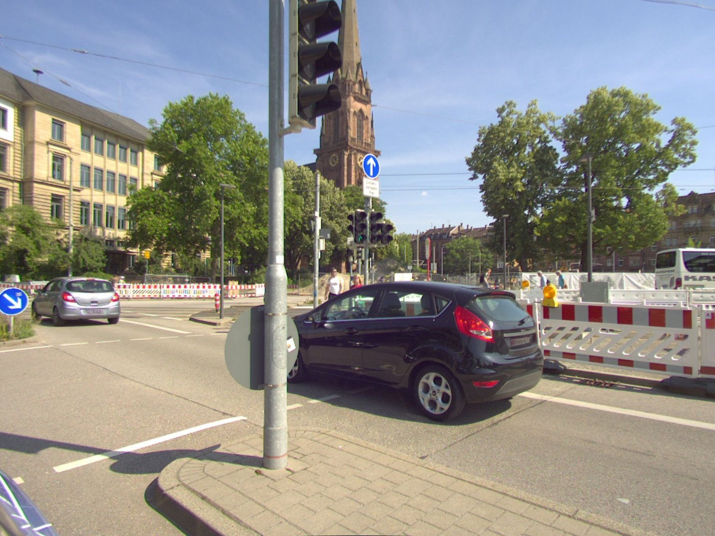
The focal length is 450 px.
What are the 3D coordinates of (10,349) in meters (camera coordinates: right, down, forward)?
(-7.20, 1.64, 9.29)

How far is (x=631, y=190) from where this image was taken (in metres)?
43.7

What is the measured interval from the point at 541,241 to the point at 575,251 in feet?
18.2

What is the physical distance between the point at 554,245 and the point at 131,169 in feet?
177

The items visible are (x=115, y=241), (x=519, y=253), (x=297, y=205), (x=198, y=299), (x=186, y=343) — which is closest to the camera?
(x=186, y=343)

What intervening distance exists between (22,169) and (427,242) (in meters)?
46.9

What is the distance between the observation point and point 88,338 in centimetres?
1083

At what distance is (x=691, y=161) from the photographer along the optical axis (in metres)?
43.7

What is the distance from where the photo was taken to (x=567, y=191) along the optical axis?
1858 inches

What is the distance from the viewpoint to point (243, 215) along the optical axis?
4408cm

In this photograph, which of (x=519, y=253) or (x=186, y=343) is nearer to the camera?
(x=186, y=343)

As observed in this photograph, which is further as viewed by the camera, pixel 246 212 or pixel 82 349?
pixel 246 212

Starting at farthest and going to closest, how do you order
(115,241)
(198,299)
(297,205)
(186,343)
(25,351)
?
(115,241)
(297,205)
(198,299)
(186,343)
(25,351)

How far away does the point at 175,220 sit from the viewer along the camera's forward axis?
45047mm

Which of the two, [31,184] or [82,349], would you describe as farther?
[31,184]

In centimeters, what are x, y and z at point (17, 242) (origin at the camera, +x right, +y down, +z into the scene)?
(-3002, -215, 3948)

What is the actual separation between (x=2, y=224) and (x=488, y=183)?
46035mm

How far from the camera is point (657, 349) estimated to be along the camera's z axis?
9.83m

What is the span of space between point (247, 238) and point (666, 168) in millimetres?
42406

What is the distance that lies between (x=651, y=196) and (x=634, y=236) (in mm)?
7793

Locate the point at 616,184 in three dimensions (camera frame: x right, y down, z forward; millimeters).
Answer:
(25782, -8058, 44233)

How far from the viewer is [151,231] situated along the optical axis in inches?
1705

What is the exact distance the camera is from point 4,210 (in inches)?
1823
